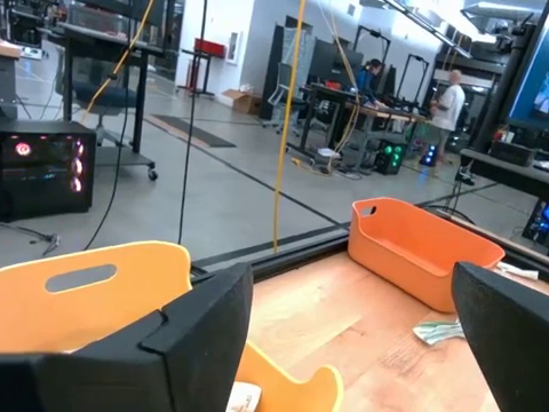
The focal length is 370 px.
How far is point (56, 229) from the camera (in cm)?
181.1
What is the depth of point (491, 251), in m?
0.53
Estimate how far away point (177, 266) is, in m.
0.30
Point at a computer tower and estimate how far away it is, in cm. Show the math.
Location: (37, 159)
Opposite edges: (35, 120), (42, 214)
Size in the image = √((42 - 35)² + (214 - 120)²) = 94 px
Actual size ≈ 46.4 cm
Depth = focal length × actual size / size in the image = 370 × 46.4 / 94 = 182.6 cm
